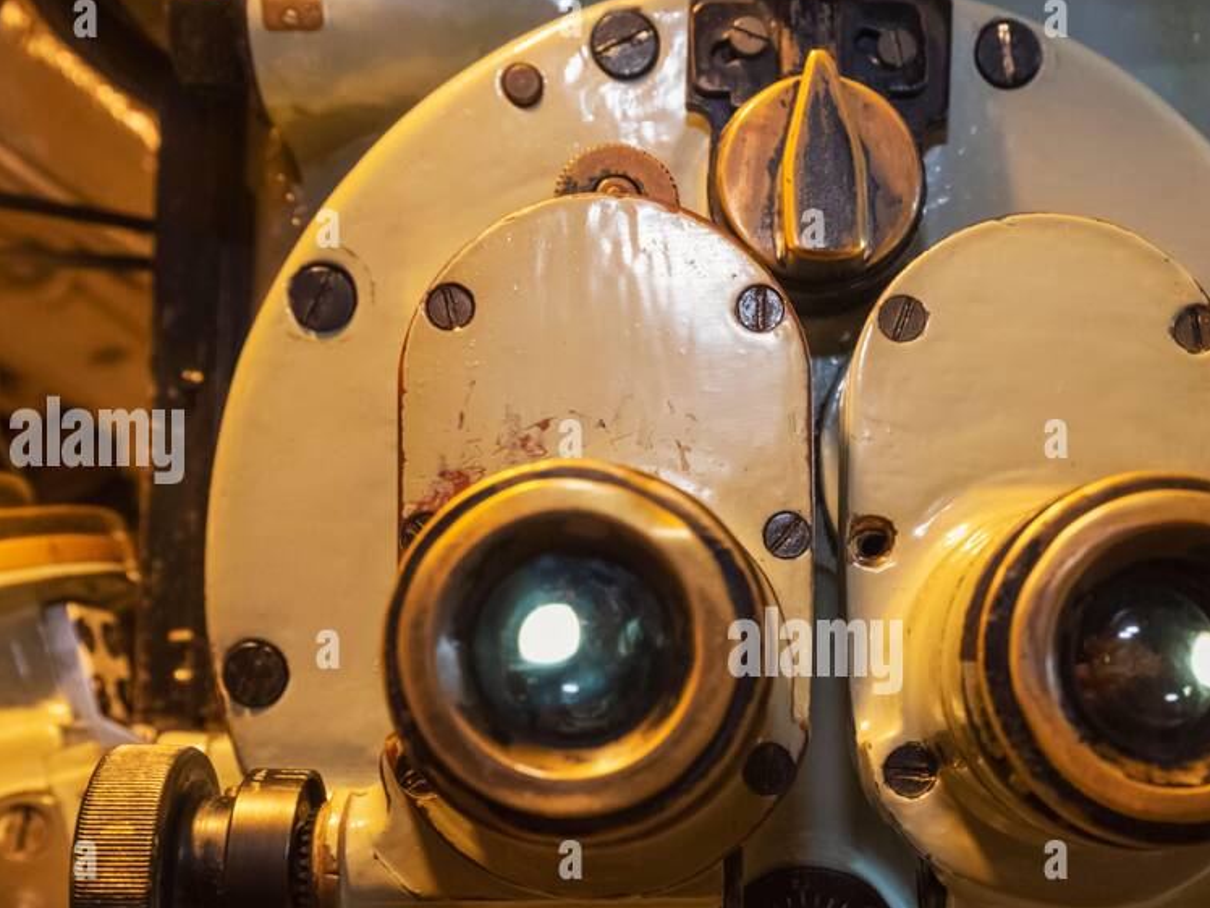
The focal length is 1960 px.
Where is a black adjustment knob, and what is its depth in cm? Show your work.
Pixel: (191, 869)
Endpoints: (71, 892), (311, 848)
Span in the image = √((311 − 71)² + (892 − 848)²) = 244 px
Physical span ≈ 3.0 cm
Depth = focal length × physical span ÷ span in the image = 1960 × 3.0 ÷ 244 = 24.1 cm
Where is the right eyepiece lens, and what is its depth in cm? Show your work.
Pixel: (1154, 661)
Endpoints: (1149, 562), (1160, 763)
Span in the image = √((1160 − 1149)² + (763 − 562)²) = 201 px
Physical span ≈ 2.3 cm
Depth = focal length × physical span ÷ span in the image = 1960 × 2.3 ÷ 201 = 22.4 cm
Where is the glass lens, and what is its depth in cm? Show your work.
Pixel: (571, 651)
Endpoints: (471, 667), (676, 633)
Span in the image = √((676 − 471)² + (667 − 633)²) = 208 px
Physical span ≈ 2.4 cm
Depth = focal length × physical span ÷ span in the image = 1960 × 2.4 ÷ 208 = 22.6 cm
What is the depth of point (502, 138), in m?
0.273
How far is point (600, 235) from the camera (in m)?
0.246
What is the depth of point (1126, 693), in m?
0.225
